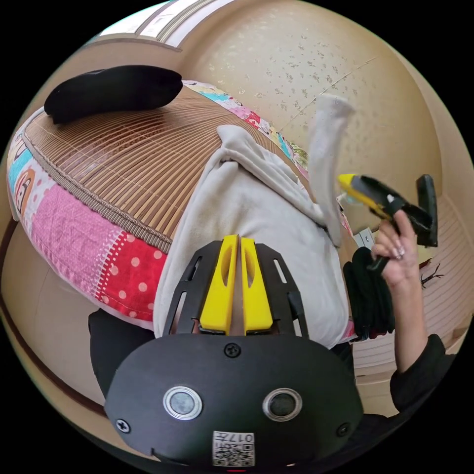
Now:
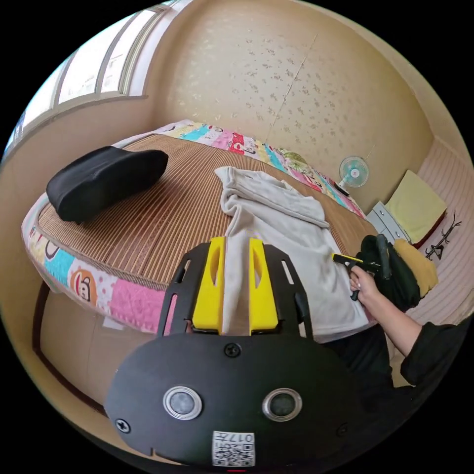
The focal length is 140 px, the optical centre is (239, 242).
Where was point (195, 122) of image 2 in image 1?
[218, 89]
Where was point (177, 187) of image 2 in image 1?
[177, 120]
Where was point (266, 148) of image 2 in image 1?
[279, 137]
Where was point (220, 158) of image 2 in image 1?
[232, 120]
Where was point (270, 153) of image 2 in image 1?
[282, 142]
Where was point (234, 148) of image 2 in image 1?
[249, 121]
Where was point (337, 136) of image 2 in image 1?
[351, 152]
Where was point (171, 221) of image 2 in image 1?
[155, 141]
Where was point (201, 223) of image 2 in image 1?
[192, 154]
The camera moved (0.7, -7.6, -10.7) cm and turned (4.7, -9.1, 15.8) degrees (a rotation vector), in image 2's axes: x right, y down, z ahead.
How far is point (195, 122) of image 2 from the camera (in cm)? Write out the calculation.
Match in image 1: (218, 89)
Lens distortion: too large to triangulate
Depth by eye ≈ 130.8 cm
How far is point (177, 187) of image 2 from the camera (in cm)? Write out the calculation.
Match in image 1: (177, 120)
Lens distortion: too large to triangulate
Depth by eye ≈ 44.7 cm
